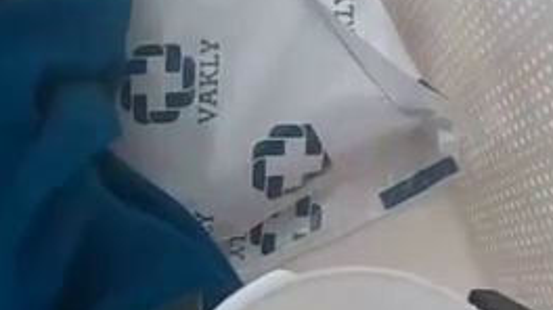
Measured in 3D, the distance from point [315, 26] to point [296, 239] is 7 centimetres.
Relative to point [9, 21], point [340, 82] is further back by 5 centimetres.
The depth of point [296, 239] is 22 centimetres.
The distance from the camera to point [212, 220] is 20 centimetres.
